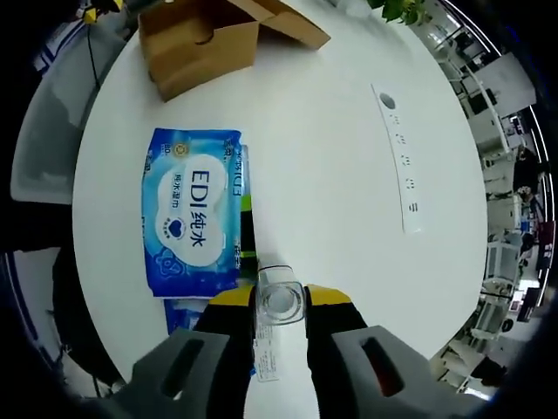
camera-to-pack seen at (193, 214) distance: 16 centimeters
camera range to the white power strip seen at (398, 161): 26 centimeters
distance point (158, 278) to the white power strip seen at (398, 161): 38 centimeters
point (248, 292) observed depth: 10 centimeters
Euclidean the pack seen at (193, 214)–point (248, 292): 10 centimeters
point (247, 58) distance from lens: 20 centimeters
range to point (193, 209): 16 centimeters
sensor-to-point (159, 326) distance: 18 centimeters
